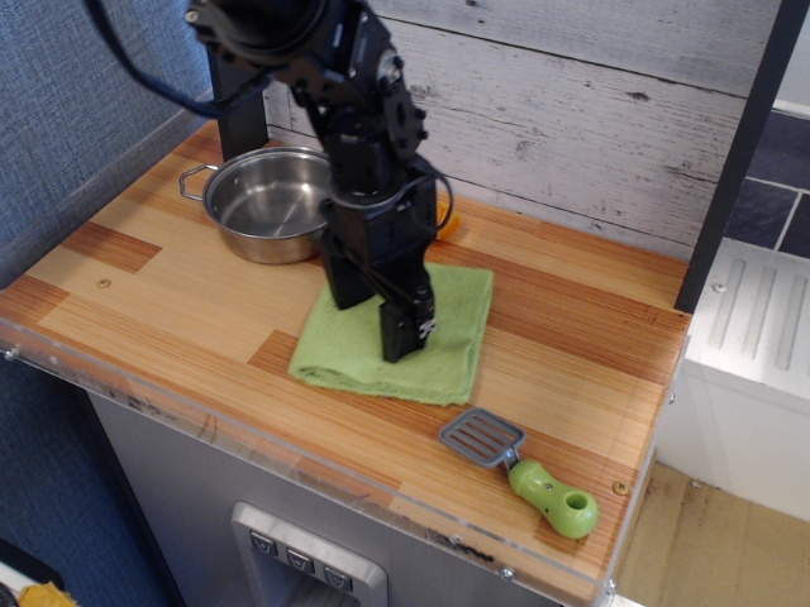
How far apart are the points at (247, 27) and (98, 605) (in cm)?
20.7
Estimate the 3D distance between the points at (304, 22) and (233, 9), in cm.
2.4
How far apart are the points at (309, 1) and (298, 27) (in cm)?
0.9
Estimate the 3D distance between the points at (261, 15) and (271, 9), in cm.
1.1
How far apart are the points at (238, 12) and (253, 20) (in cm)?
0.6
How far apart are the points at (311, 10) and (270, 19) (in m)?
0.015
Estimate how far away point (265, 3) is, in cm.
24.6
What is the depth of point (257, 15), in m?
0.262
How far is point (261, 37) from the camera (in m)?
0.267
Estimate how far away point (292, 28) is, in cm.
26.4
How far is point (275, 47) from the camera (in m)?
0.272
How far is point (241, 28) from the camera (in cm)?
26.9
